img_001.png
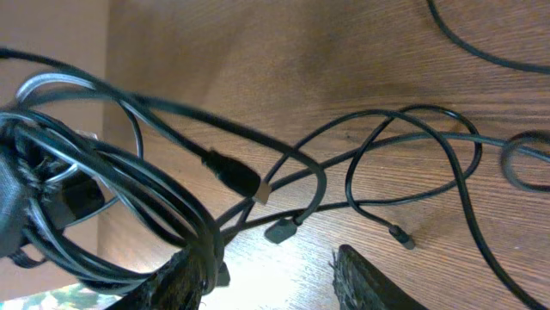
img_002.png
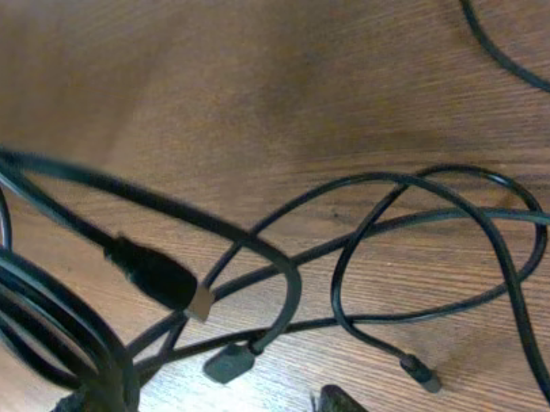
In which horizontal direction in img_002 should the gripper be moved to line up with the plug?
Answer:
right
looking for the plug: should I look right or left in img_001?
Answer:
right
